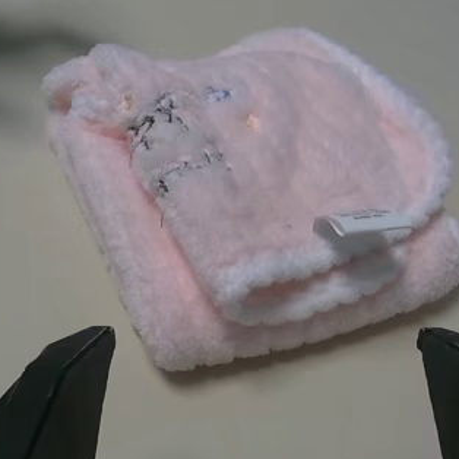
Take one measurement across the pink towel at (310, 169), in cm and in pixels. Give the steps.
Actual size ≈ 14.4 cm
Edge pixels: (90, 220), (443, 140)
Apparent size = sqrt((443 - 90)^2 + (220 - 140)^2) = 362 px
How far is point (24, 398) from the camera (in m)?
0.09
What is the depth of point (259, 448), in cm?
17.3
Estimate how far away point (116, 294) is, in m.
0.21
